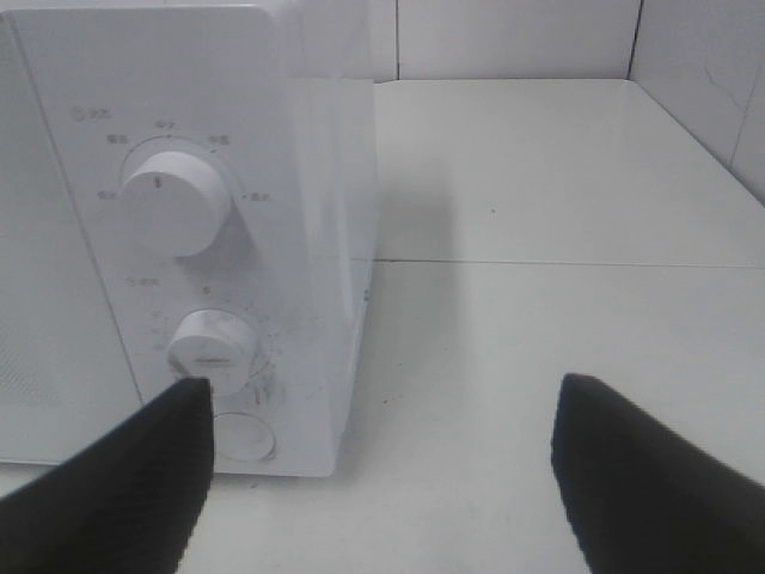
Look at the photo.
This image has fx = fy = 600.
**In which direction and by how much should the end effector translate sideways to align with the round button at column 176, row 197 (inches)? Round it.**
3 to the left

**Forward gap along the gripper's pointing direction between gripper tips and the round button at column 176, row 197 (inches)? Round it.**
4

